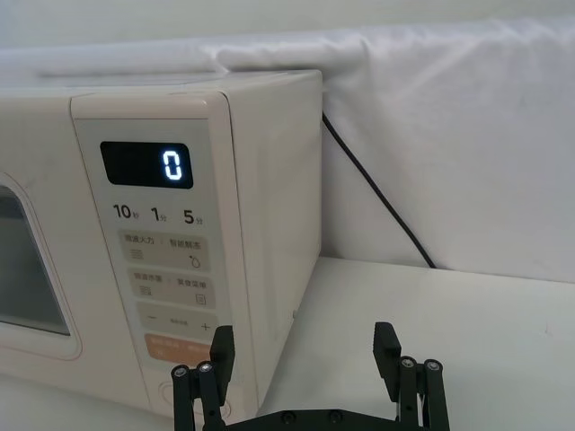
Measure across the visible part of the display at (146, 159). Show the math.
Real size ≈ 2.4 cm
Edges: (146, 186), (147, 143)
Size in pixels = √((147 - 146)² + (186 - 143)²) = 43 px
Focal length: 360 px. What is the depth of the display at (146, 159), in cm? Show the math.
Distance = focal length × real size / size in pixels = 360 × 2.4 / 43 = 20.1 cm
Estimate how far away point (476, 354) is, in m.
0.345
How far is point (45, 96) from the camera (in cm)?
18.9
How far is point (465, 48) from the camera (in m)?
0.364
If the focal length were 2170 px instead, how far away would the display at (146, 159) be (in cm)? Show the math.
Distance = focal length × real size / size in pixels = 2170 × 2.4 / 43 = 121.1 cm
